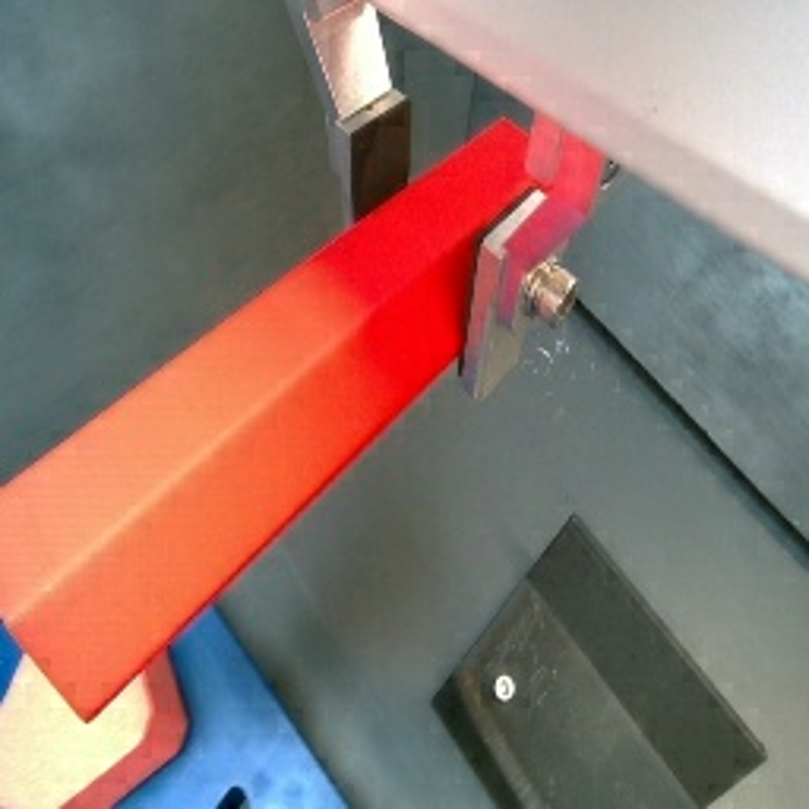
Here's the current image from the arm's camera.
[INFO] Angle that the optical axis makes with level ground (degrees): 59 deg
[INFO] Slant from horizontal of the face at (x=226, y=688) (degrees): 2 deg
